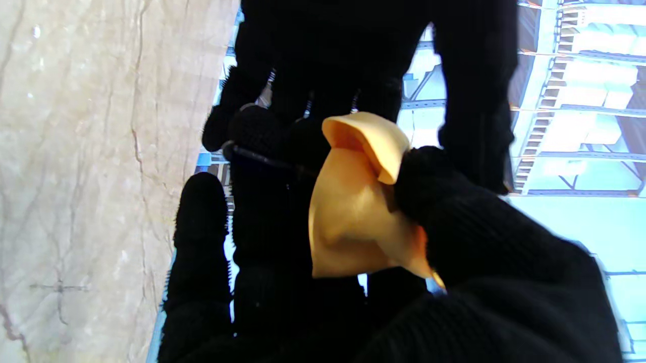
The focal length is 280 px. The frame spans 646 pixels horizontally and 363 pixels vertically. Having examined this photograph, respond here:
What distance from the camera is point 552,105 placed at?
0.533 metres

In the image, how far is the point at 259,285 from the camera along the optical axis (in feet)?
0.286

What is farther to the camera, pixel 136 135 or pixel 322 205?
pixel 136 135

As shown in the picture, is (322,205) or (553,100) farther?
(553,100)

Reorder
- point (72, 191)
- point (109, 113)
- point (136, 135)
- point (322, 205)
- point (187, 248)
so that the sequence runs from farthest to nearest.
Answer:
point (136, 135) → point (109, 113) → point (72, 191) → point (187, 248) → point (322, 205)

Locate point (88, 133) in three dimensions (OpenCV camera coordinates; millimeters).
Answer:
(-207, -42, 241)

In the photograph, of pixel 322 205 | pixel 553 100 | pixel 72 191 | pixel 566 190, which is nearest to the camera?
pixel 322 205

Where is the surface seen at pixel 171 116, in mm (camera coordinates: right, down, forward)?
(-210, -90, 382)

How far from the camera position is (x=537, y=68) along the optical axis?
1.854 ft

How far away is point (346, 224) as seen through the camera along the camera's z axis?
0.084 m

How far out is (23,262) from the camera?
195 mm

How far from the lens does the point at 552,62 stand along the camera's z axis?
0.577 metres

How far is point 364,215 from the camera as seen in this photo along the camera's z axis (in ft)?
0.274

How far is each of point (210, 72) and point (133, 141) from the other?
0.819 ft

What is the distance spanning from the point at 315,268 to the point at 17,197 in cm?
22.9

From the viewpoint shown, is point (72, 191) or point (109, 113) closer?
point (72, 191)

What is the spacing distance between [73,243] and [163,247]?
166mm

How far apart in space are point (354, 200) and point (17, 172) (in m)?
0.240

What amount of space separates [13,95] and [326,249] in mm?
236

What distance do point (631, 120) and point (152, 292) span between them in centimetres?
91.0

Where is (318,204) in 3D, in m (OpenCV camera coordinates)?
(-0.001, 0.007, 0.087)

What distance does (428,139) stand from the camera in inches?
19.50

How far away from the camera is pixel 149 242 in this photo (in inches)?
14.16
